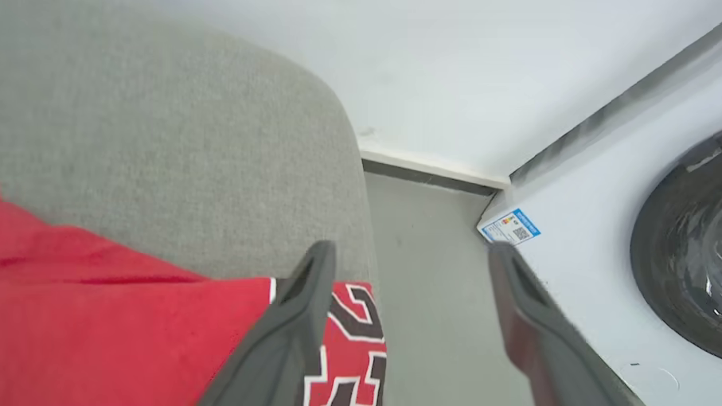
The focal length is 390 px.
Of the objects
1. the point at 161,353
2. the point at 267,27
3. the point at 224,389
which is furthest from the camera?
the point at 267,27

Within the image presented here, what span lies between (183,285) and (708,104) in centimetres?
60.5

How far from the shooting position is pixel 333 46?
0.523 m

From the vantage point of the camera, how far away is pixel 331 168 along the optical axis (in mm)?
310

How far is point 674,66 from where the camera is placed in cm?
51.9

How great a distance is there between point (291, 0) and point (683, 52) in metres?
0.552

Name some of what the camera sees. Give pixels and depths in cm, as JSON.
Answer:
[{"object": "white front-loading washing machine", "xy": [598, 211], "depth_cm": 59.5}, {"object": "grey fabric-covered table", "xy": [138, 130], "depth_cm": 24.2}, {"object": "red jersey-style T-shirt", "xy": [56, 361], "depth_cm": 14.6}]

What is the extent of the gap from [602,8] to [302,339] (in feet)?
1.935

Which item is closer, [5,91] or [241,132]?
[5,91]

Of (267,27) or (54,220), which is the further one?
(267,27)

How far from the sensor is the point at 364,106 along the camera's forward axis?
1.994 feet

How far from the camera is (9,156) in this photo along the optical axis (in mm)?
201

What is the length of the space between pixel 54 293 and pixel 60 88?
5.19 inches

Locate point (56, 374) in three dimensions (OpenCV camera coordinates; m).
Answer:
(-0.110, 0.062, 0.144)

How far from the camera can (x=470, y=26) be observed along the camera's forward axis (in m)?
0.503

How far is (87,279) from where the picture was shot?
172mm

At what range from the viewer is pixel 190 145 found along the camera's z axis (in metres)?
0.254

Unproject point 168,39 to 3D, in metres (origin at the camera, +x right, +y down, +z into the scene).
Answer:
(-0.134, -0.115, 0.293)
